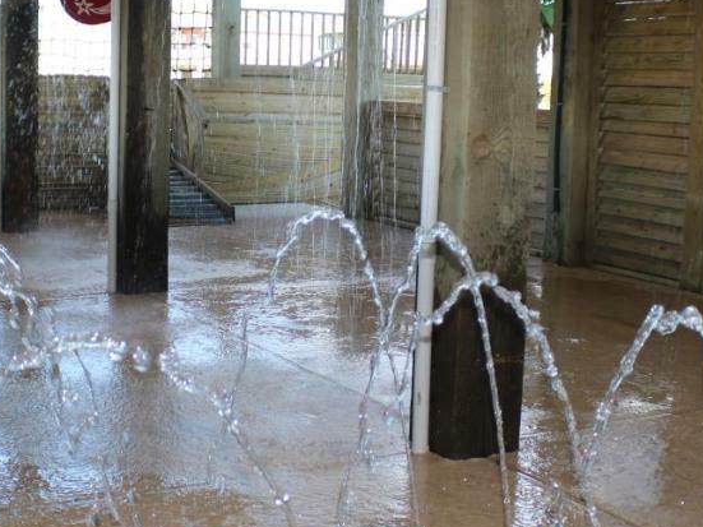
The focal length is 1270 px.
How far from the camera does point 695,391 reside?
6394 mm

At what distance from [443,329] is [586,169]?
5.49m

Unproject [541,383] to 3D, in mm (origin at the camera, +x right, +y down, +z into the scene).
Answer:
(958, 605, 6435)

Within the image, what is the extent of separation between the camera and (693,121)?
358 inches

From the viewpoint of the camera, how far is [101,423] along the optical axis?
5.49 metres

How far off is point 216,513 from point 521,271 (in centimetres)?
159

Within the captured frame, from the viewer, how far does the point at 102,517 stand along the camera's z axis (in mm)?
4323

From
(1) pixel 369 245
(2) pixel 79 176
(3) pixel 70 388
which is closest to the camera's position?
(3) pixel 70 388

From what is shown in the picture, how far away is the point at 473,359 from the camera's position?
5.13 meters

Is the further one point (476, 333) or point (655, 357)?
point (655, 357)

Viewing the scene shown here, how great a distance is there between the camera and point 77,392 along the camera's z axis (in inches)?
237

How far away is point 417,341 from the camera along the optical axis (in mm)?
5183

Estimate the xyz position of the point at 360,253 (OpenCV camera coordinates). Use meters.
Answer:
(0.08, -0.09, 11.29)

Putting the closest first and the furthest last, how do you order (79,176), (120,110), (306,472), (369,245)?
1. (306,472)
2. (120,110)
3. (369,245)
4. (79,176)

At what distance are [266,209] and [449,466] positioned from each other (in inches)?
391

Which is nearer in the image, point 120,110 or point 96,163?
point 120,110

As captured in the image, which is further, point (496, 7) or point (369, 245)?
point (369, 245)

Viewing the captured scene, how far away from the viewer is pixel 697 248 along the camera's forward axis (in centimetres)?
920

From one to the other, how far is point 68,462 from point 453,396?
1546 millimetres

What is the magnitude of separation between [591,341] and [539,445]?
2.23 m

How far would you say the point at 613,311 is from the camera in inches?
334

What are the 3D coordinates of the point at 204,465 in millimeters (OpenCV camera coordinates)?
(-571, 784, 4938)

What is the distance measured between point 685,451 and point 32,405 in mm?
2889
